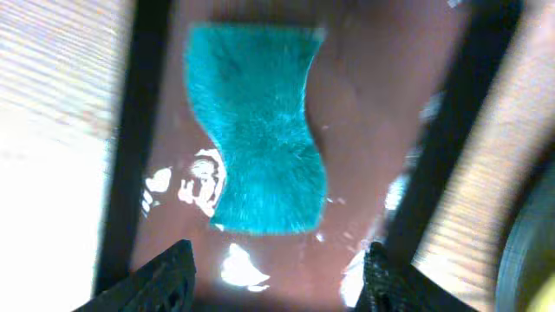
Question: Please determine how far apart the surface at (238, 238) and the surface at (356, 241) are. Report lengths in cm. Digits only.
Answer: 8.8

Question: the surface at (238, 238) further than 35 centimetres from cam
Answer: no

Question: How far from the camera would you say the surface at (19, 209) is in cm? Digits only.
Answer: 18.9

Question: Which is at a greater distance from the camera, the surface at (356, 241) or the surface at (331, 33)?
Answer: surface at (356, 241)

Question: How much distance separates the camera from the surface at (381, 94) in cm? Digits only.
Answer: 18.1

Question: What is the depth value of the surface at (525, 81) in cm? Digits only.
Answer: 18.8

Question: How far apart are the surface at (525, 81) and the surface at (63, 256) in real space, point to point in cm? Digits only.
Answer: 34.4

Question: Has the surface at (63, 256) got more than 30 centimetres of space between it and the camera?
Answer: no

